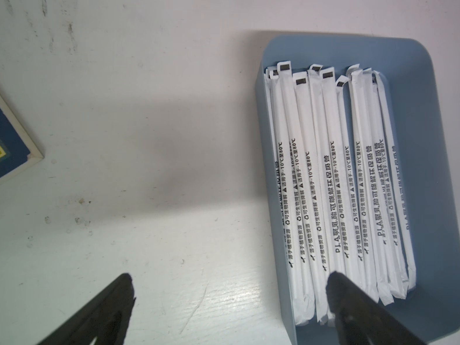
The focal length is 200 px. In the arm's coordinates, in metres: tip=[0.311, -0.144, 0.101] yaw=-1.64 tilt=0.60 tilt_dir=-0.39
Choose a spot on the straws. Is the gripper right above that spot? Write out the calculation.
Straws: at (336, 181)
Spot straight below the gripper: (215, 239)
Gap right in the picture ≈ 0.129 m
Gap up in the picture ≈ 0.051 m
Picture right, in the arm's axes = (cos(yaw), sin(yaw)) = (cos(-1.64), sin(-1.64)) = (-0.069, -0.998)
Picture up, in the arm's axes = (-sin(yaw), cos(yaw)) = (0.998, -0.069)
Move = gap right × picture right + gap up × picture up = 0.129 × (-0.069, -0.998) + 0.051 × (0.998, -0.069) = (0.042, -0.132) m
New position = tip + move = (0.311, -0.144) + (0.042, -0.132) = (0.353, -0.276) m
Distance to move = √(0.042² + (-0.132)²) = 0.139 m
Lined up (within 0.02 m)? 0.139 ≥ 0.02, so no
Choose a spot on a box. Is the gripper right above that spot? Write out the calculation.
Box: at (431, 152)
Spot straight below the gripper: (215, 239)
Gap right in the picture ≈ 0.227 m
Gap up in the picture ≈ 0.080 m
Picture right, in the arm's axes = (cos(yaw), sin(yaw)) = (cos(-1.64), sin(-1.64)) = (-0.069, -0.998)
Picture up, in the arm's axes = (-sin(yaw), cos(yaw)) = (0.998, -0.069)
Move = gap right × picture right + gap up × picture up = 0.227 × (-0.069, -0.998) + 0.080 × (0.998, -0.069) = (0.064, -0.232) m
New position = tip + move = (0.311, -0.144) + (0.064, -0.232) = (0.375, -0.376) m
Distance to move = √(0.064² + (-0.232)²) = 0.241 m
Lined up (within 0.02 m)? 0.241 ≥ 0.02, so no
